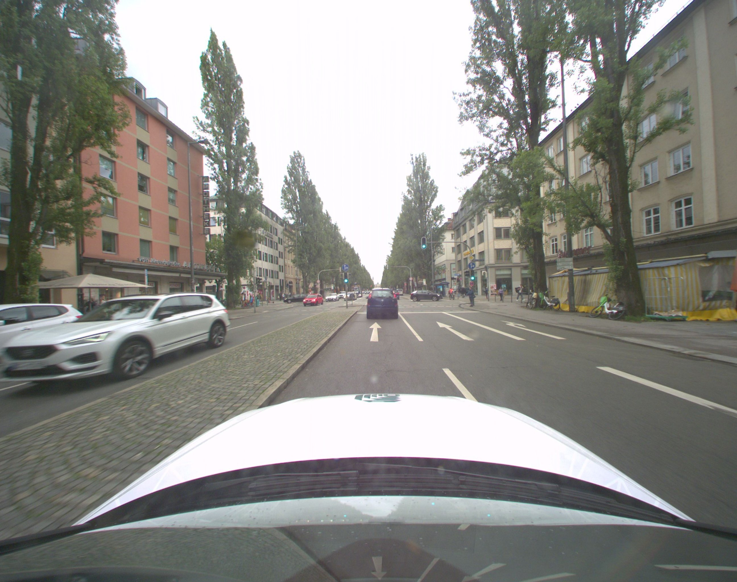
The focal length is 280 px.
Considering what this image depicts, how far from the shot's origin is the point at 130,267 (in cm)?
2146

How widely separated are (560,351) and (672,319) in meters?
7.62

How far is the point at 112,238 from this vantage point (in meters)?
22.1

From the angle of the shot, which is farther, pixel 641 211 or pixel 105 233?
pixel 105 233

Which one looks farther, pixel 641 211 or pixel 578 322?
pixel 641 211

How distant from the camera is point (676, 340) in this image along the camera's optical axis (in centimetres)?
713

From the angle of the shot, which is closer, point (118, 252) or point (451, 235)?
point (118, 252)

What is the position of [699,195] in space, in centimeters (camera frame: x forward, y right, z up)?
(1487, 1756, 499)

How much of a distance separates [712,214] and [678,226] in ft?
7.04

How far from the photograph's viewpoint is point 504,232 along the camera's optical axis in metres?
43.5

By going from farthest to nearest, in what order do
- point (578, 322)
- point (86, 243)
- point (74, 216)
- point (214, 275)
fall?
point (214, 275) > point (86, 243) > point (74, 216) > point (578, 322)

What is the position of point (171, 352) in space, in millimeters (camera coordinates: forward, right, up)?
(6108, -4482, -1384)

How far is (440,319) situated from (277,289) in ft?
188

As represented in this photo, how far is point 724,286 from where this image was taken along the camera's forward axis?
10.2 meters

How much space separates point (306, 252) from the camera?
195ft

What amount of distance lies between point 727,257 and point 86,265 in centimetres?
3492

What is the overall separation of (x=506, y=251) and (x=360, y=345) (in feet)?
156

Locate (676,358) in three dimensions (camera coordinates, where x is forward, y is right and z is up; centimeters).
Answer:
(573, 628, -143)

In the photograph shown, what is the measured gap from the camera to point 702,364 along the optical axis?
214 inches

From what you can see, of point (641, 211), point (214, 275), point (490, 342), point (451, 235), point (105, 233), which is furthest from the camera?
point (451, 235)

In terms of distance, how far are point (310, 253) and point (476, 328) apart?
53.3 meters

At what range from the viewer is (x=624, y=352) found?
6.26 metres

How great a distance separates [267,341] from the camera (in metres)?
7.99
